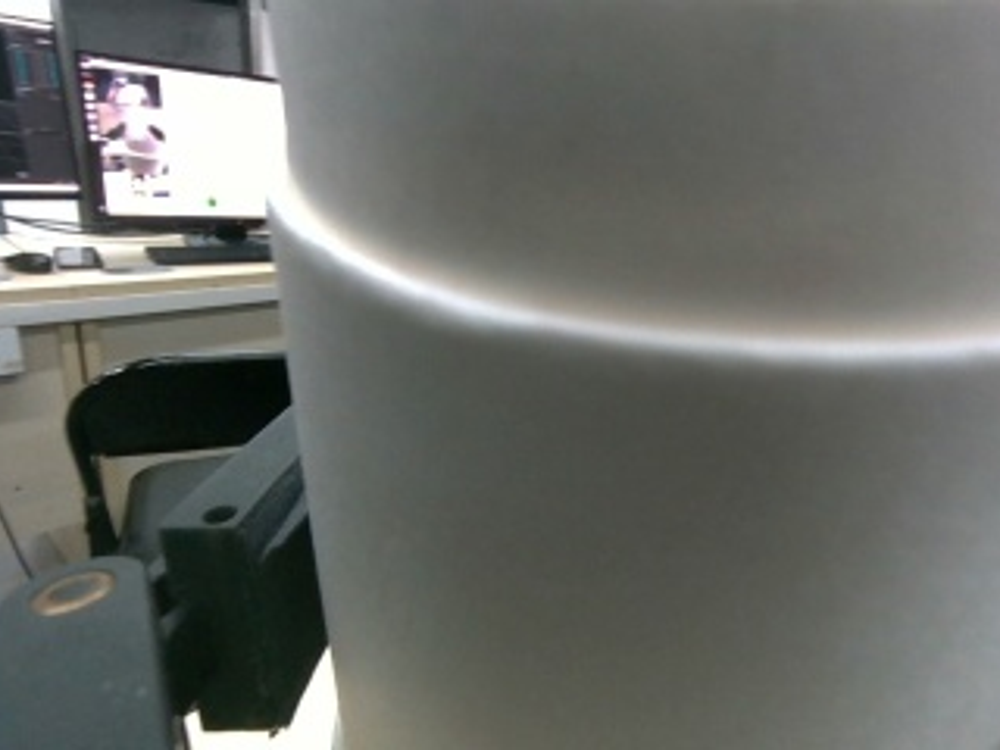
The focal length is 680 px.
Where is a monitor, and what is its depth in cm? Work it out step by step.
Location: (179, 123)
Opposite edges: (173, 229), (180, 67)
Apparent size = sqrt((180 - 173)^2 + (229 - 67)^2) = 162 px
Actual size: about 37.2 cm
Depth = focal length * actual size / apparent size = 680 * 37.2 / 162 = 156.1 cm
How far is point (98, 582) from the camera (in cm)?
6.5
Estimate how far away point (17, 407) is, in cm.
125.6
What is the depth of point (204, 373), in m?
0.897
